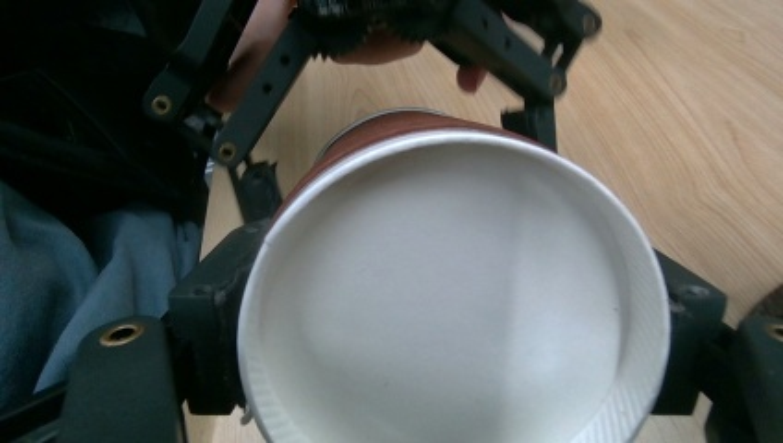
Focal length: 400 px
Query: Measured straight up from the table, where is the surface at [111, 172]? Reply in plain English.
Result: It's 1.4 inches up.
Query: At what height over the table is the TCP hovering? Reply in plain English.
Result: The drop is 4.3 inches.
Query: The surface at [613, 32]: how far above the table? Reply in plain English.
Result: It's 0.0 inches up.
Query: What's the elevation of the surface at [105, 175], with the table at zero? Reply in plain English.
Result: It's 1.5 inches up.
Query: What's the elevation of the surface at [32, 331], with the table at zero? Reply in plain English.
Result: It's 2.1 inches up.
